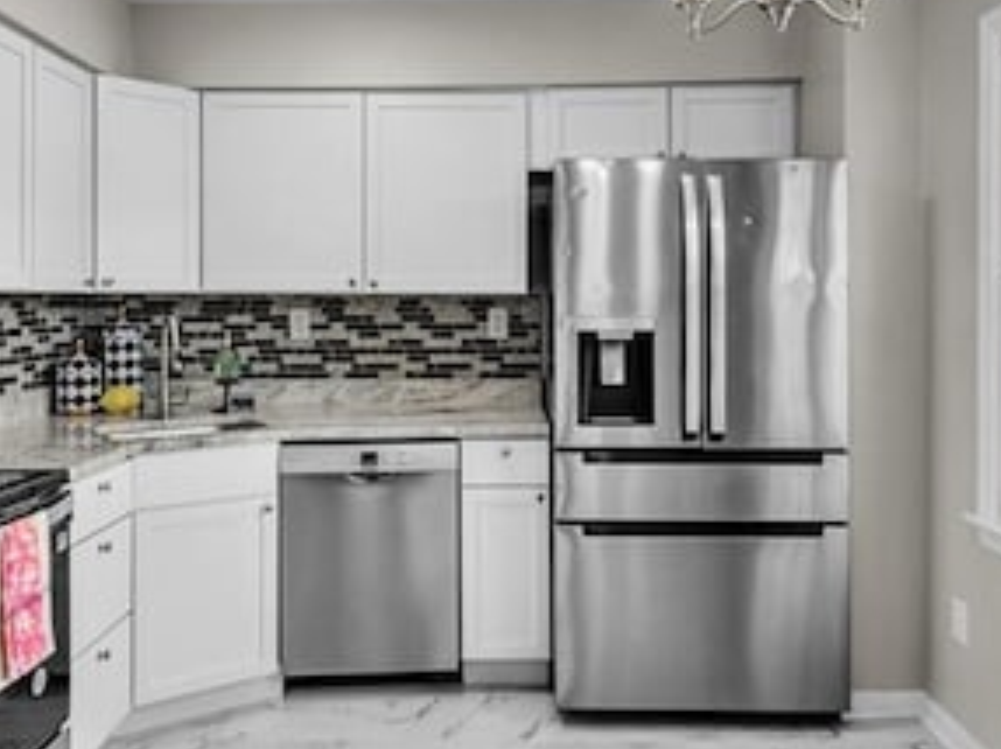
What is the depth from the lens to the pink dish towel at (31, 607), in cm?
238.5
